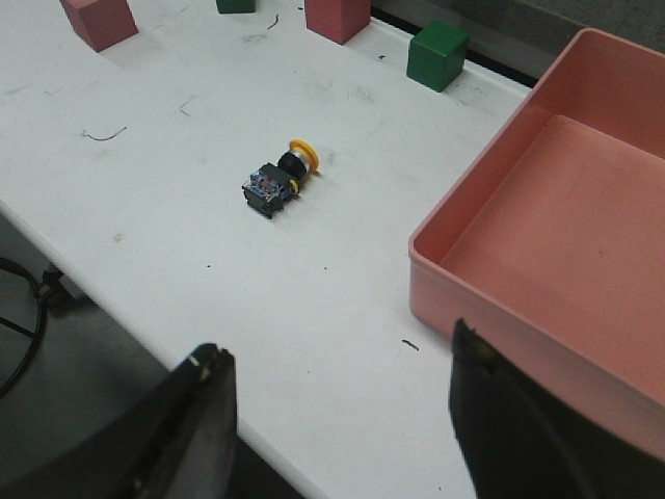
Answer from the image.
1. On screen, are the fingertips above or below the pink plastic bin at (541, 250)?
below
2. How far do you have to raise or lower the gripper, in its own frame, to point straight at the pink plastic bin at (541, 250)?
down by 10.2 centimeters
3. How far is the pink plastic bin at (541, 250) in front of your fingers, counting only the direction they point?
33.3 centimeters
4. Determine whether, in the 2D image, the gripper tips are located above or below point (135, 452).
above
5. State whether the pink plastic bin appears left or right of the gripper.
right
